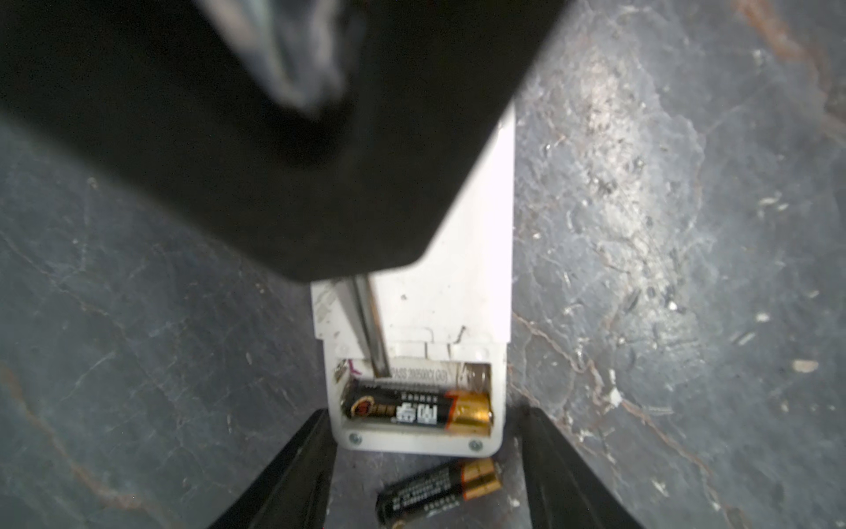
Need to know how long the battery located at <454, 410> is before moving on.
0.044 m
